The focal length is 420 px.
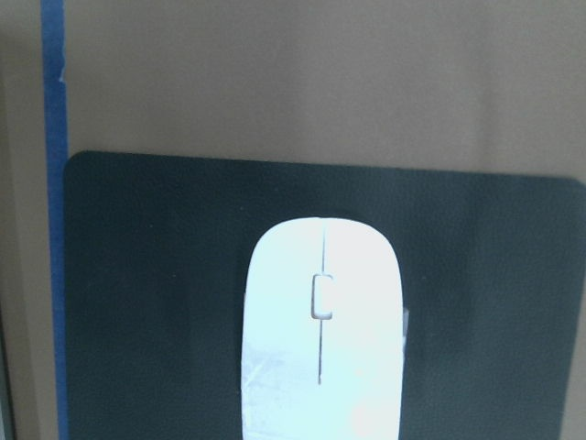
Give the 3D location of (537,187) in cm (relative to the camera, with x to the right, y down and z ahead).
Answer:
(9.3, -1.3, 16.1)

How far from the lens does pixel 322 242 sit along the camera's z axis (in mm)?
165

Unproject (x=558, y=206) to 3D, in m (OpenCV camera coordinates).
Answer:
(0.101, -0.006, 0.161)

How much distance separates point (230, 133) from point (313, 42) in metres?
0.05

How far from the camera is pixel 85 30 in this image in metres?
0.17

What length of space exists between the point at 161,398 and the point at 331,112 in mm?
143

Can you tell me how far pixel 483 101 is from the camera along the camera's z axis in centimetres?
15.9

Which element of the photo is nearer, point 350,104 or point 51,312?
point 350,104

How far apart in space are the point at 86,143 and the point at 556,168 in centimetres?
18.6

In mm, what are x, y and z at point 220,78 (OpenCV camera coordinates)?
(-29, -57, 168)

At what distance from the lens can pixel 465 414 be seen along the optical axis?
17.5cm

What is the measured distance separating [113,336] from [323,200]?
4.33 inches

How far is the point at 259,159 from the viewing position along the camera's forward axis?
0.17 metres

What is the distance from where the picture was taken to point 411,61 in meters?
0.16

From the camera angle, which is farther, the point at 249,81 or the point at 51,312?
the point at 51,312

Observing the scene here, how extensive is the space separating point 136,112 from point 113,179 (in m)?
0.03

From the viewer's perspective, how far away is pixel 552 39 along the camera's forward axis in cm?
15.4

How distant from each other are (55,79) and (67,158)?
32 millimetres

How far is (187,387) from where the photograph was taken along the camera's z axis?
0.19 meters

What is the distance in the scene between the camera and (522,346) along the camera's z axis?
0.17 m

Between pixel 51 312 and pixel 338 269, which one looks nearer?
pixel 338 269
